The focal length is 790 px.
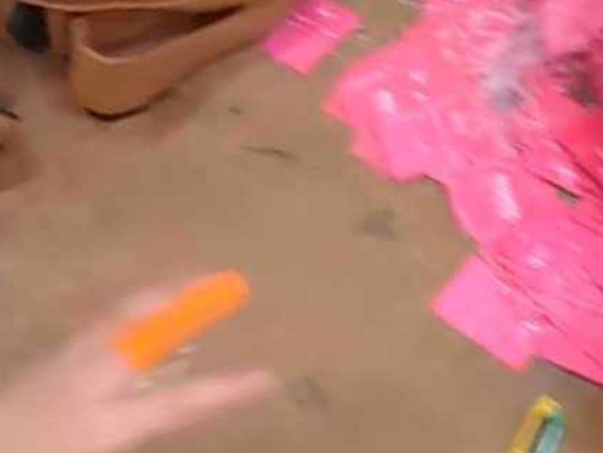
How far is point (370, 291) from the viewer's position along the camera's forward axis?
1.751ft

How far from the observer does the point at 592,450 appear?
47.0 centimetres

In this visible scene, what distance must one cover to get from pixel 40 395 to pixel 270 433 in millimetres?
170

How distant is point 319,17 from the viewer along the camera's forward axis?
65.7 cm

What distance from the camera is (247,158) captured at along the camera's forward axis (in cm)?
61.3

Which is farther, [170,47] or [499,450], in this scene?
[170,47]

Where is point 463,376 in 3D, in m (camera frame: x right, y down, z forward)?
(0.107, 0.099, 0.507)

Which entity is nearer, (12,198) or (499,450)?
(499,450)

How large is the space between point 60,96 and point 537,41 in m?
0.368

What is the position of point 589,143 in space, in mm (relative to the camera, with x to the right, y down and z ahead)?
(211, -60, 572)

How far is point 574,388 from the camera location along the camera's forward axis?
49.4 cm

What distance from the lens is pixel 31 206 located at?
2.017ft

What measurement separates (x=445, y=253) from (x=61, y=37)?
32.1 cm

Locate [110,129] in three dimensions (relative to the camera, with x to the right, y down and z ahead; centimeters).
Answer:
(-14.7, -7.4, 63.3)

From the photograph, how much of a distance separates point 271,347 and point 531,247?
0.193m

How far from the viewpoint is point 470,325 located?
1.711ft

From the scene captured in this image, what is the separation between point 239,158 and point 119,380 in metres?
0.278

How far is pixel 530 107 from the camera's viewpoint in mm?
574

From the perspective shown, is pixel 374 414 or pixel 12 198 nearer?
pixel 374 414

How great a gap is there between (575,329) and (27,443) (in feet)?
1.131

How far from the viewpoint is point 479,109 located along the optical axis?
58.3cm
